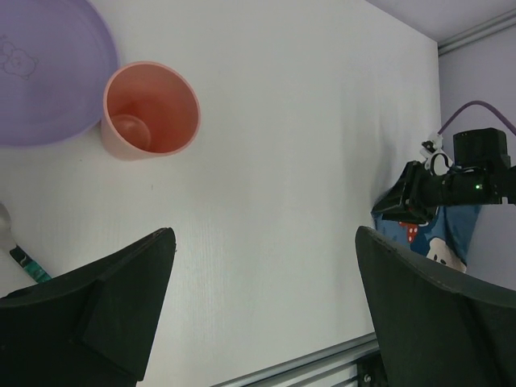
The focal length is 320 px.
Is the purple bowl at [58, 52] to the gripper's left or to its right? Left
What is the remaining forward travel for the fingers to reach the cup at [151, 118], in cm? 23.1 cm
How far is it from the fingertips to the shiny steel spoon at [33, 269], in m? 0.302 m
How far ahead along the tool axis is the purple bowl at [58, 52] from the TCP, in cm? 26.7 cm
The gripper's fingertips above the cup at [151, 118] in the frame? No
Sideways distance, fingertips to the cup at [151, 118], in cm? 13.8 cm left
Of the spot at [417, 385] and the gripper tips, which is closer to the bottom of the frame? The spot at [417, 385]
